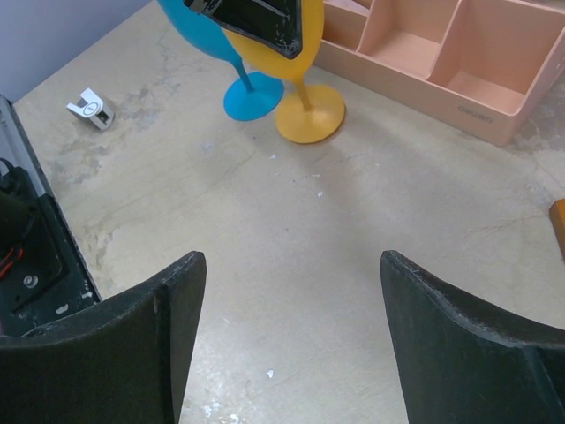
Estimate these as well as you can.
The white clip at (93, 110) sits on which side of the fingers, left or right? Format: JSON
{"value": "left"}
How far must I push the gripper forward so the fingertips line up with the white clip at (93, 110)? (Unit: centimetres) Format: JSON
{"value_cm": 32.4}
